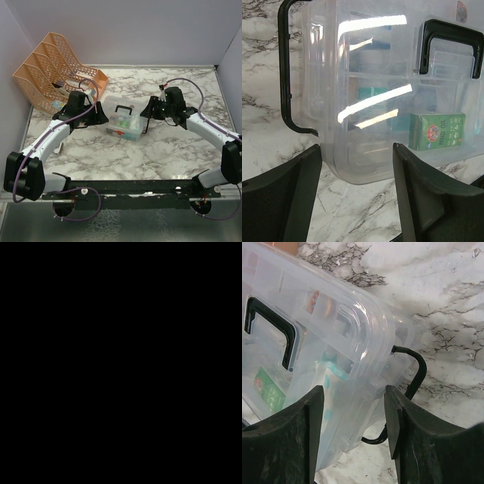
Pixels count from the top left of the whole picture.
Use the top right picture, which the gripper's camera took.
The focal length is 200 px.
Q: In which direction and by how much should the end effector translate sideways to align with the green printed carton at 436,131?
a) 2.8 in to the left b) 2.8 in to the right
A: b
